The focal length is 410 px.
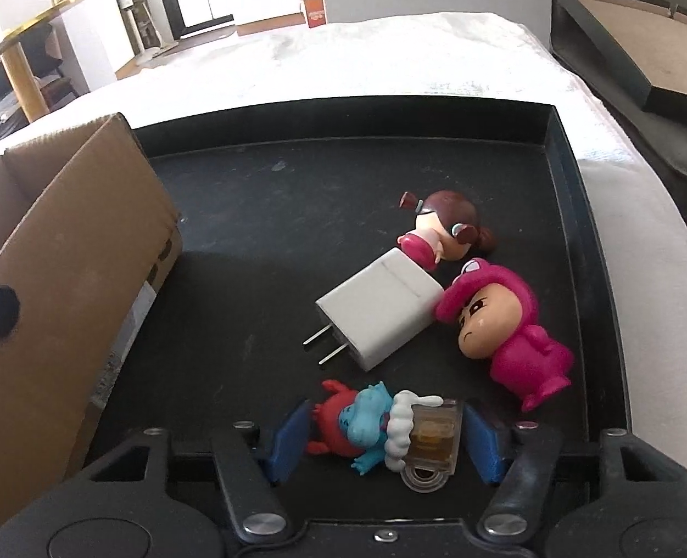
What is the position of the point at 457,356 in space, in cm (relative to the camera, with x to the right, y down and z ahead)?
(4.7, 3.2, 16.2)

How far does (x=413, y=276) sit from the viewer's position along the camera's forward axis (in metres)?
0.171

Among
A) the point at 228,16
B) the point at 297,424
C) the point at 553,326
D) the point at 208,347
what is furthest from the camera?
the point at 228,16

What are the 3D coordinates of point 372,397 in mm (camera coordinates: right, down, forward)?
(9, 38, 128)

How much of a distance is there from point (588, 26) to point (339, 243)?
469 mm

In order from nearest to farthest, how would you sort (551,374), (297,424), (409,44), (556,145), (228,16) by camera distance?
(297,424) < (551,374) < (556,145) < (409,44) < (228,16)

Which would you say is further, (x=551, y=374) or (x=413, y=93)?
(x=413, y=93)

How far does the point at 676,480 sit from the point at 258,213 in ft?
0.777

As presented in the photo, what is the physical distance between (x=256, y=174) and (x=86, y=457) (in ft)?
0.669

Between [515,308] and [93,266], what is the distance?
175 millimetres

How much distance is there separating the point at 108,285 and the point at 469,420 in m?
0.159

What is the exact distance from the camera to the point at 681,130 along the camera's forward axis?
0.929 ft

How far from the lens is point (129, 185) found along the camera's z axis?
6.89 inches

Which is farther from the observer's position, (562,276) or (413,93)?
(413,93)

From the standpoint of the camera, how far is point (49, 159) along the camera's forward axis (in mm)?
198

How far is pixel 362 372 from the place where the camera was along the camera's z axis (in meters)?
0.166

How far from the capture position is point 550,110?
0.224 metres

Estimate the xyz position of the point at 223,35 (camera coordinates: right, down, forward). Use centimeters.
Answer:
(-85.6, -167.6, 237.7)

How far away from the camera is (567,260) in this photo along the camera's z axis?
0.185 m

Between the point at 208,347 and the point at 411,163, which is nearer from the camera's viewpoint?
the point at 208,347

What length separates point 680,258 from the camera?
0.559ft

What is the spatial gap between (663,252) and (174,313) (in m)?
0.269

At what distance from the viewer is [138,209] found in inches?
7.13
